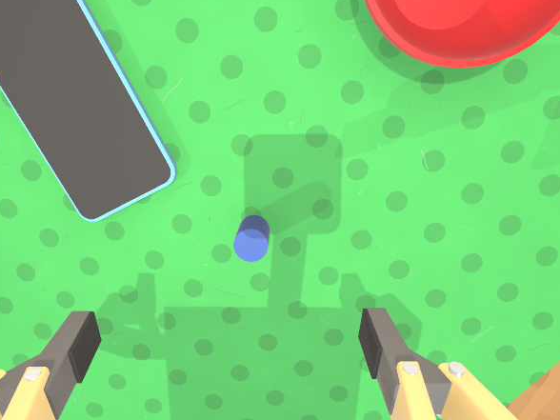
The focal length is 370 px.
I need to know if the cap @ (251, 238) is closer than 380 millimeters to the camera.
[A] No
[B] Yes
Answer:
[B] Yes
How far does the camera sit from the phone @ (66, 85)?
[A] 202 millimeters
[B] 913 millimeters
[C] 430 millimeters
[D] 95 millimeters
Answer:
[A] 202 millimeters
How far is the spot at pixel (50, 16) from me, looking through this camera?
[A] 104 millimeters
[B] 194 millimeters
Answer:
[B] 194 millimeters
Is the gap between the camera and the spot at pixel (19, 298) smaller than 500 millimeters?
[A] Yes
[B] No
Answer:
[A] Yes
Please compute the straight-line distance between the cap @ (251, 238) and the spot at pixel (240, 302).
[A] 63 millimeters
[B] 89 millimeters
Answer:
[A] 63 millimeters
